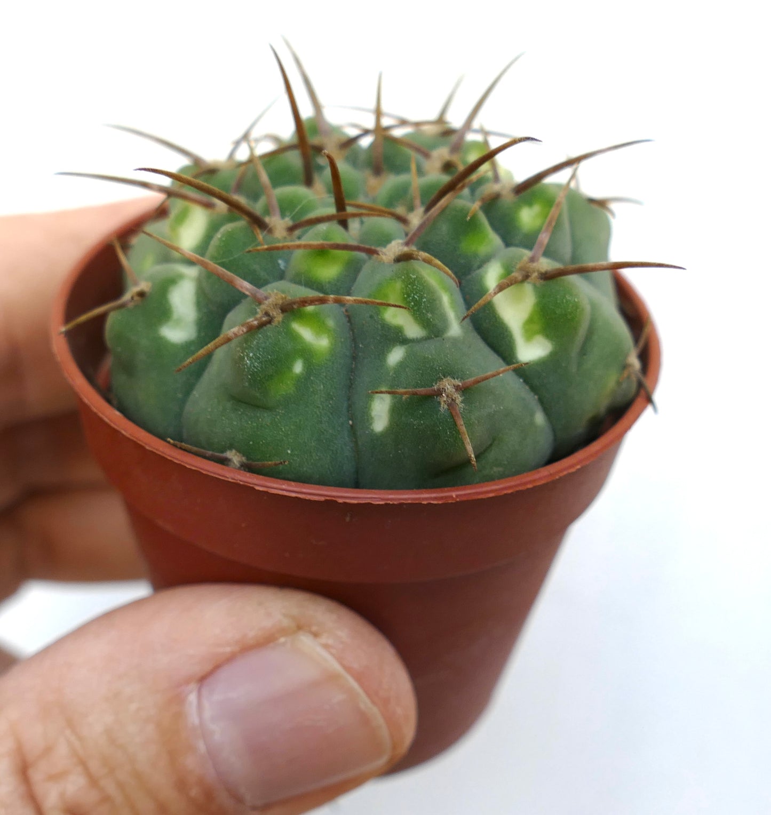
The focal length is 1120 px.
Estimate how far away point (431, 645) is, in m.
0.111
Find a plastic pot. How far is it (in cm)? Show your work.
Position in the image: (350, 536)
Opposite edges: (86, 430), (534, 597)
Apparent size = sqrt((534 - 86)^2 + (597 - 430)^2) = 478 px
Actual size: about 4.3 cm
Distance from the camera = focal length * actual size / apparent size = 1120 * 4.3 / 478 = 10.1 cm
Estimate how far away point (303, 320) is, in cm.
9.4
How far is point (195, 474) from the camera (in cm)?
9.6
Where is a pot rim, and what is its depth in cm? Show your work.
Position in the image: (349, 492)
Opposite edges: (72, 386), (618, 443)
Apparent size = sqrt((618 - 72)^2 + (443 - 386)^2) = 549 px
Actual size: about 4.8 cm
Distance from the camera = focal length * actual size / apparent size = 1120 * 4.8 / 549 = 9.8 cm
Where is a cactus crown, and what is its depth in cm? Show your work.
Position in the image: (372, 305)
Opposite edges: (63, 329), (621, 317)
Apparent size = sqrt((621 - 63)^2 + (329 - 317)^2) = 558 px
Actual size: about 4.9 cm
Distance from the camera = focal length * actual size / apparent size = 1120 * 4.9 / 558 = 9.8 cm
